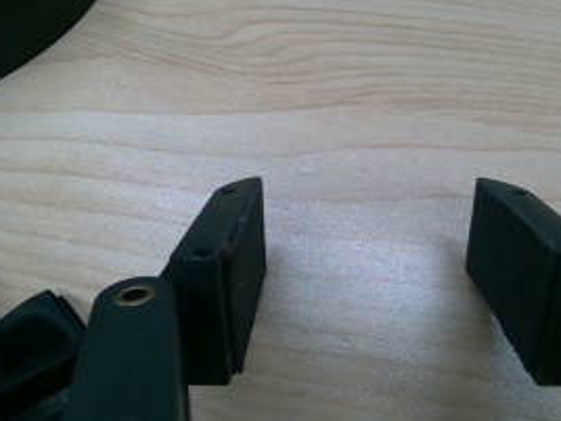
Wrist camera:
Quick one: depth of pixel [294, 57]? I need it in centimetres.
14.3 cm
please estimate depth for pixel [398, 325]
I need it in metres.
0.101 m
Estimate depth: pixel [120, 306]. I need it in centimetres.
6.5 cm
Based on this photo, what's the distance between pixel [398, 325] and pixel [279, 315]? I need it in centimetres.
2.7 cm
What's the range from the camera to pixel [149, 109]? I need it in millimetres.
137 mm
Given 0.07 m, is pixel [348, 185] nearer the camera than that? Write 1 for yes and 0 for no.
0
